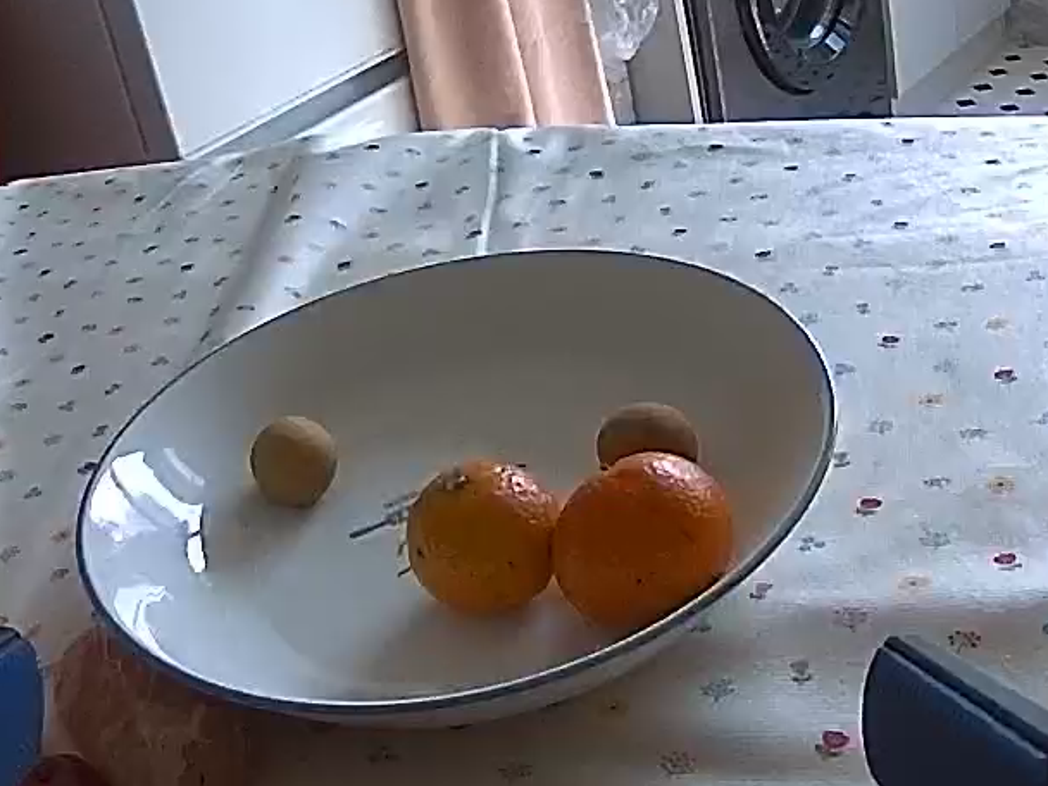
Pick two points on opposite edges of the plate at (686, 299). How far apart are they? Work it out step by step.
True span ~ 20.1 cm
Edges: (86, 596), (833, 389)
Span in pixels = sqrt((833 - 86)**2 + (596 - 389)**2) = 775 px
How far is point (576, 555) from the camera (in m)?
0.300
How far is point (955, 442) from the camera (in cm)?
35.3
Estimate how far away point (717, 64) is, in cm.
185.8
